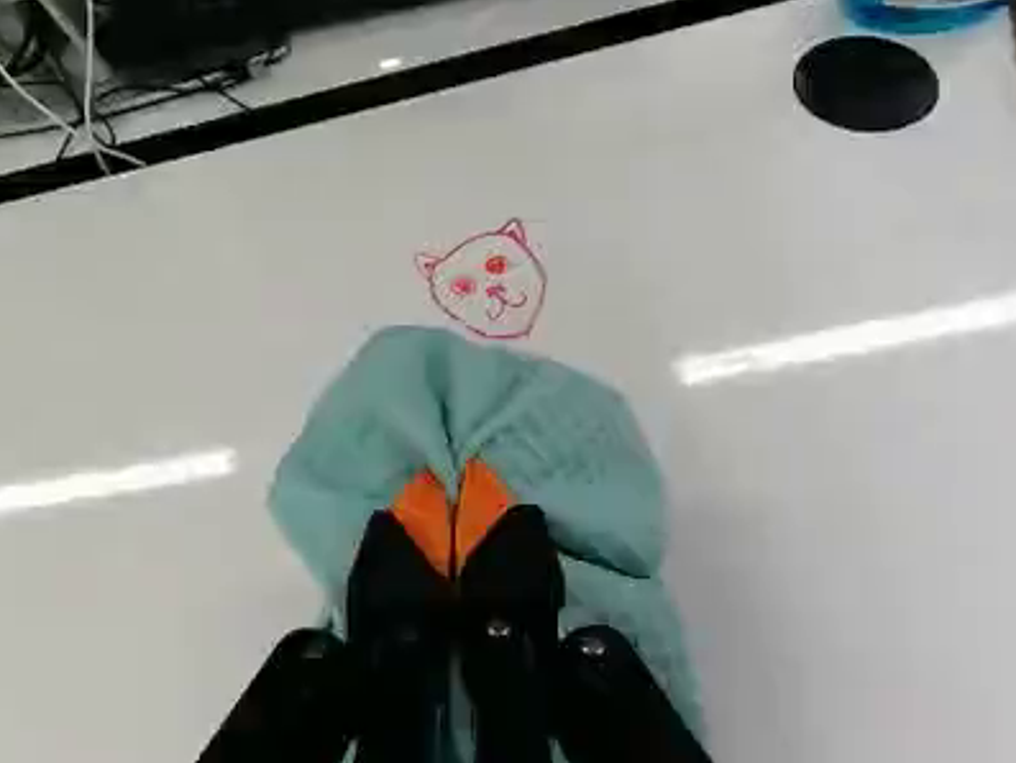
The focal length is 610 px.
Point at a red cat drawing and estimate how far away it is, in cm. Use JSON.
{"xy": [484, 282], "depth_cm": 40.1}
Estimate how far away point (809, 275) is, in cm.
36.7
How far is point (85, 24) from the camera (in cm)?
48.7
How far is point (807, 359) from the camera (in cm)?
34.6
